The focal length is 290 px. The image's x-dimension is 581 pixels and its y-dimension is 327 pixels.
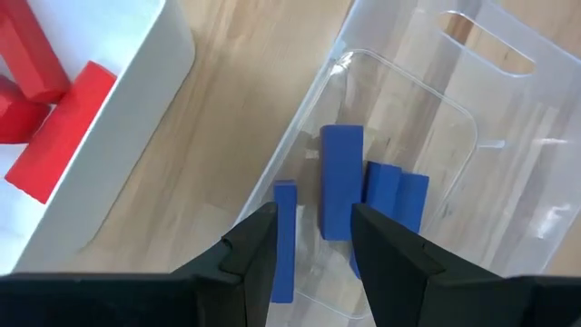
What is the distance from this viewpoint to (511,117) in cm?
21.7

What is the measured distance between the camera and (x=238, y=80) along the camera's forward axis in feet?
0.662

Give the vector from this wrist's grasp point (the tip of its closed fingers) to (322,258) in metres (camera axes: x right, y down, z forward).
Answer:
(0.012, 0.048, 0.105)

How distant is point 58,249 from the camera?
0.156m

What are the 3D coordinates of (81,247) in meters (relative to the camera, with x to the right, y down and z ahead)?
(-0.139, 0.053, 0.191)

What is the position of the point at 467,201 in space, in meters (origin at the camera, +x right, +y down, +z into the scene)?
(0.131, 0.026, 0.219)

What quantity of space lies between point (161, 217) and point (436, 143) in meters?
0.204

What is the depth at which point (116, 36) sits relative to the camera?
0.634 ft

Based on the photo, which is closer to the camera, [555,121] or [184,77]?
[184,77]

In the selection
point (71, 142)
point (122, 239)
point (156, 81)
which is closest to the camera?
point (156, 81)

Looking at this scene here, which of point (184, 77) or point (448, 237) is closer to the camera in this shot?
point (184, 77)

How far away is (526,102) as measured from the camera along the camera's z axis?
217 mm

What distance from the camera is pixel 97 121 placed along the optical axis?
12.1cm

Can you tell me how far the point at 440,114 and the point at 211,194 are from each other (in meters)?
0.174

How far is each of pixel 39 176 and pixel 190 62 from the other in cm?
11.7

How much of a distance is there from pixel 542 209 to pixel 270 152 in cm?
21.4

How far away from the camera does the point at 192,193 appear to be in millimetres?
205

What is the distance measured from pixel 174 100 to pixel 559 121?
28.3 cm

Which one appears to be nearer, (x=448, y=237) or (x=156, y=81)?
(x=156, y=81)

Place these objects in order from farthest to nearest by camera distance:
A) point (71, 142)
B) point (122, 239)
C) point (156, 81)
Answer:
point (122, 239), point (71, 142), point (156, 81)

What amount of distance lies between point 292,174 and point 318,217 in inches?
1.42

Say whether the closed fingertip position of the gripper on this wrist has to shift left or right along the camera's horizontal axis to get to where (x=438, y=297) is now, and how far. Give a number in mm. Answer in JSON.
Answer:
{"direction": "right", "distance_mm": 18}

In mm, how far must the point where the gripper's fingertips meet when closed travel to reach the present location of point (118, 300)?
81

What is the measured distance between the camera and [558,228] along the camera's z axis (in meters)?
0.226

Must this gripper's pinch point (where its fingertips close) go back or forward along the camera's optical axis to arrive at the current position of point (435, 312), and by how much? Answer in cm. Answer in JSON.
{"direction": "back", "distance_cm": 5.1}

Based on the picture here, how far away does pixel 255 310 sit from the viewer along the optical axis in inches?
2.58

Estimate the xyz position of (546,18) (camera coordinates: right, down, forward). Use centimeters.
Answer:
(18.6, -10.8, 21.3)
